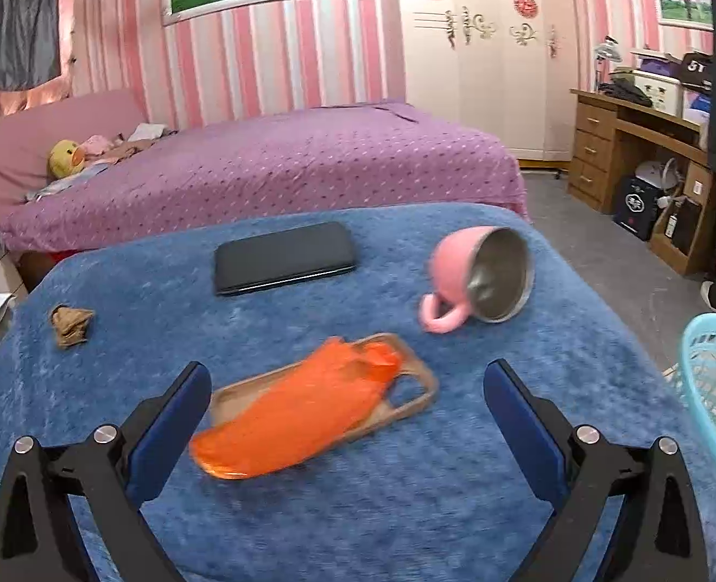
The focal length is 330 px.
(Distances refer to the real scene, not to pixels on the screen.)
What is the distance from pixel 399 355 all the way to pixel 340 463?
0.089m

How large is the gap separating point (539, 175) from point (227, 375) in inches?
105.48

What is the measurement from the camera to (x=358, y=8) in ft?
6.585

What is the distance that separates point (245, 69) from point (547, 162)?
2.624m

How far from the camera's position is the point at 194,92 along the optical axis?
222.6 cm

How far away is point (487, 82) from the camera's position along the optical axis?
194.9cm

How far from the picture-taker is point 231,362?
25.2cm

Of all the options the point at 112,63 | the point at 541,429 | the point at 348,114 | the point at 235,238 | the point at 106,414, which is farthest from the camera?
the point at 112,63

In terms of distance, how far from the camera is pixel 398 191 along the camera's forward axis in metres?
0.947

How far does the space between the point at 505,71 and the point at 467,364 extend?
8.367ft

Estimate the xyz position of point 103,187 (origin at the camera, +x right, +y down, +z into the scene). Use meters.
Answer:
(-0.922, -0.363, 0.919)

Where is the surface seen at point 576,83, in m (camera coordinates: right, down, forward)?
(1.833, -1.664, 1.929)

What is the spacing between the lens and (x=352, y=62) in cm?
228.8

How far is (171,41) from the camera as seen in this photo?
190.5cm

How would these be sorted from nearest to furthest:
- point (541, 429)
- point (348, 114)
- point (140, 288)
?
point (541, 429), point (140, 288), point (348, 114)

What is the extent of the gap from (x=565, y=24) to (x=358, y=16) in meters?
1.743

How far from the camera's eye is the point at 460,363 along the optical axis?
237 mm

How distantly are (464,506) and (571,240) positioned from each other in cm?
161.9

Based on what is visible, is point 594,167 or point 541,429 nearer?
point 541,429

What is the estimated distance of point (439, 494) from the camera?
160 mm

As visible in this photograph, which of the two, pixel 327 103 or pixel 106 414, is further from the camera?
pixel 327 103

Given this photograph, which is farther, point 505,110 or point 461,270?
point 505,110

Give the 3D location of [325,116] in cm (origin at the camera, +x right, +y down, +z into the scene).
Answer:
(-16.6, -91.2, 158.6)
